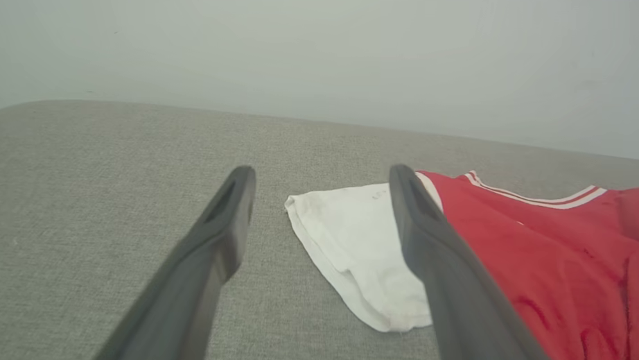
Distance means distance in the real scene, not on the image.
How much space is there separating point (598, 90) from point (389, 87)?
0.406 metres

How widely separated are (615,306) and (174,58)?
63.8cm

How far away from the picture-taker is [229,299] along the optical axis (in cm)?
21.8

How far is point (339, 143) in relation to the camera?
1.325ft

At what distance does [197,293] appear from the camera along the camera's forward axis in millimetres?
67

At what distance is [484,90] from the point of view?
0.598m

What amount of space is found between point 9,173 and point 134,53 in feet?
1.125

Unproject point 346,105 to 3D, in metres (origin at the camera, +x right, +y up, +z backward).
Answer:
(0.048, 0.138, -0.613)

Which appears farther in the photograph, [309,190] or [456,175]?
[456,175]

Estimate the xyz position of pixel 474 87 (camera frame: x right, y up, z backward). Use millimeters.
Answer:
(283, 169, -595)

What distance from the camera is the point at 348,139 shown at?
418 millimetres

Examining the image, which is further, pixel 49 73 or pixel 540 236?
pixel 49 73

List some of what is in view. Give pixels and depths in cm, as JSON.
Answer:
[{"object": "garment", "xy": [551, 238], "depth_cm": 26.8}]

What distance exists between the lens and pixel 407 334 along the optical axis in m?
0.212

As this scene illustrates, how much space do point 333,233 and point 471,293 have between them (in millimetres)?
200

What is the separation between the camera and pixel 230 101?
608 mm

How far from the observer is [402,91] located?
59.8cm

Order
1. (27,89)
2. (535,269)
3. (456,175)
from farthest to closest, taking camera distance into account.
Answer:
1. (27,89)
2. (456,175)
3. (535,269)
